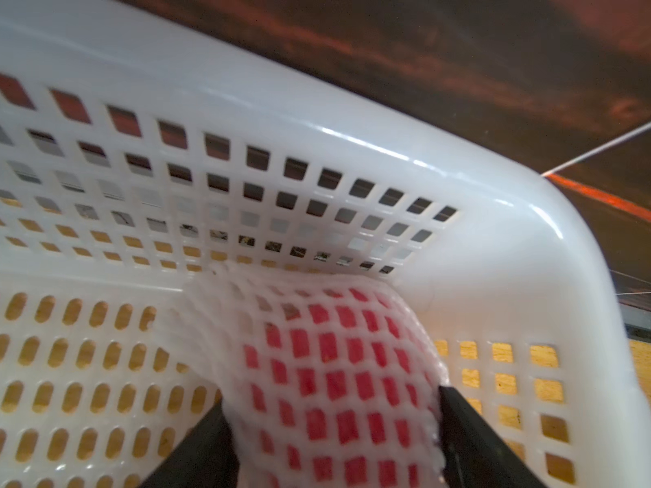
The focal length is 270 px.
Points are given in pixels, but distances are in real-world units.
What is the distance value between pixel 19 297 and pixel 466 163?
0.174m

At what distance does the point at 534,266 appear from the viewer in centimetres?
9.2

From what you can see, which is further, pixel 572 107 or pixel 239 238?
pixel 239 238

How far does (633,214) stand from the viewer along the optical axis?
0.123 m

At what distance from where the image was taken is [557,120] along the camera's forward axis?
81 mm

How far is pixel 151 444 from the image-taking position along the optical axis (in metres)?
0.117

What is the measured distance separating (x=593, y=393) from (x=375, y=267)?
0.081 metres

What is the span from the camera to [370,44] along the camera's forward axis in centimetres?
6.8

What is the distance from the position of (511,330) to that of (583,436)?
0.034 meters

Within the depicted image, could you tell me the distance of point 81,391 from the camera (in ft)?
0.377

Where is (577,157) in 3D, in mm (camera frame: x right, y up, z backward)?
(89, 29, -94)

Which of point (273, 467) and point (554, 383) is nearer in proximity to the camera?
point (273, 467)

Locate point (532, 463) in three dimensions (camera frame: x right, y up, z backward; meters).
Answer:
(0.072, -0.071, -0.091)

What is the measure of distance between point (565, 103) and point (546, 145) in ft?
0.060

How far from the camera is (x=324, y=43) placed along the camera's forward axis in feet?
0.226

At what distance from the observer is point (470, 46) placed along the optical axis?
0.065 metres

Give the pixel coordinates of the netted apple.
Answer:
(316,338)

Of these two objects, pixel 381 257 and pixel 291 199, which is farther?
pixel 381 257
